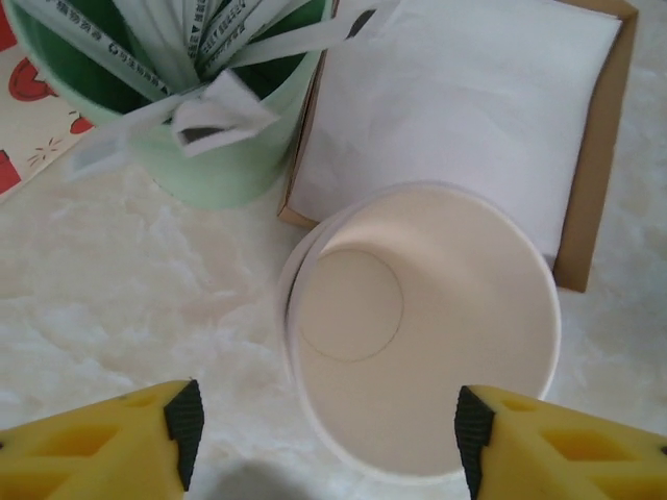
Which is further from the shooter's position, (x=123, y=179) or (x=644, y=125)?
(x=644, y=125)

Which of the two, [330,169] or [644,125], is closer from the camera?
[330,169]

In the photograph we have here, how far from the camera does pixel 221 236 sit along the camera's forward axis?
283mm

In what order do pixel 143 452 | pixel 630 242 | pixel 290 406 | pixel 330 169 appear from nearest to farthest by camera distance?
pixel 143 452 → pixel 330 169 → pixel 290 406 → pixel 630 242

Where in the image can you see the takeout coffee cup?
(417, 323)

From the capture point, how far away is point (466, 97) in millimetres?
286

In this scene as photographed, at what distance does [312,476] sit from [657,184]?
37.1 cm

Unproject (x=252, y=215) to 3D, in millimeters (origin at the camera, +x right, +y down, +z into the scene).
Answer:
(-52, -27, 287)

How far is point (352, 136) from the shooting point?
268mm

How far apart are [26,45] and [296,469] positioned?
27.7 cm

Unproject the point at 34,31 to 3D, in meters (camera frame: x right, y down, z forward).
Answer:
(-0.093, -0.071, 0.130)

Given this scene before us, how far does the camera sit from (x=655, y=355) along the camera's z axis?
0.341 m

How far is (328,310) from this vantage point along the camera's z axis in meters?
0.238

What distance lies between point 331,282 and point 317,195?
61 mm

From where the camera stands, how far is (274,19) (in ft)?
0.497

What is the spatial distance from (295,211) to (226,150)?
0.342 feet

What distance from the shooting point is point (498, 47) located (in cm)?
29.1

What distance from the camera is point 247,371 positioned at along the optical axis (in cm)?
28.2
